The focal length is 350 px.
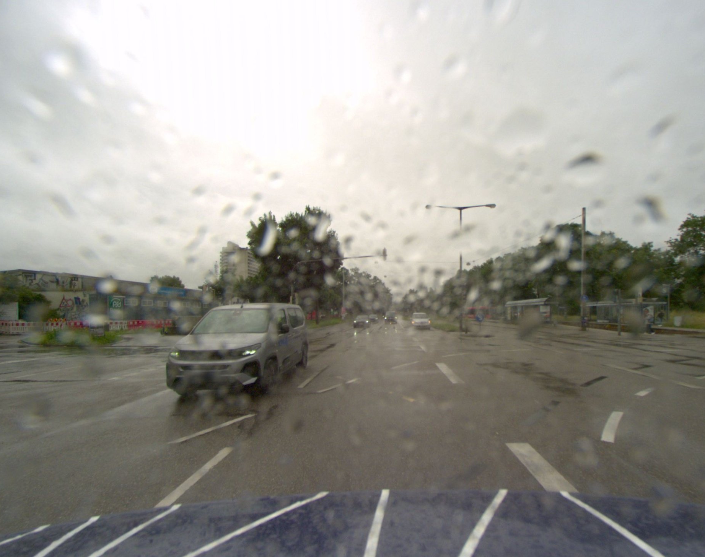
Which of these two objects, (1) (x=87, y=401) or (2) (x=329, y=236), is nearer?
(1) (x=87, y=401)

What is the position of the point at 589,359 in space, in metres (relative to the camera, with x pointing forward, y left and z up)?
(11.08, -8.26, -2.77)

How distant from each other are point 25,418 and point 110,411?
1313 millimetres

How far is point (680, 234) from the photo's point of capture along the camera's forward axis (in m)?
61.8

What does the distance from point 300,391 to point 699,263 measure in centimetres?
8365

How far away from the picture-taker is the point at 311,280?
112ft

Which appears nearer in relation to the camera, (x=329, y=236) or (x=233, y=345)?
(x=233, y=345)

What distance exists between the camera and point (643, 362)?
33.2 ft

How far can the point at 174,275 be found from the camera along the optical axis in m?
80.9

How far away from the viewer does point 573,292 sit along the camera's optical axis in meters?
63.6

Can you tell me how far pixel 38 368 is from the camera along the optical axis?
12.3 metres

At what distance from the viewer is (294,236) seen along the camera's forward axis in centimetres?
3889

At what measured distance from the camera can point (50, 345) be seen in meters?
19.7

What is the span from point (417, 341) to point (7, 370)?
54.4 ft

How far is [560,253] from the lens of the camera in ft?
207

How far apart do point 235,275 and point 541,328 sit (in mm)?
32617

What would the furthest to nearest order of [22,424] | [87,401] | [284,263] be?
[284,263] → [87,401] → [22,424]

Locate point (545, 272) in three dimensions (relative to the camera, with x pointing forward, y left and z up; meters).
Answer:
(67.01, -39.10, 1.15)

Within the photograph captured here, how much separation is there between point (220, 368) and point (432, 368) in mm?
5963

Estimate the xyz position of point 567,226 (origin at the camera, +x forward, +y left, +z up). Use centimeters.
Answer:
(6597, -4246, 1021)

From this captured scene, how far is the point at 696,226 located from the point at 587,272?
1811cm

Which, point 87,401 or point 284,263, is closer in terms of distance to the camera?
point 87,401

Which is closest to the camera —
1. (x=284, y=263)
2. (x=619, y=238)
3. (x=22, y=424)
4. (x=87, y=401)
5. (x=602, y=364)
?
(x=22, y=424)
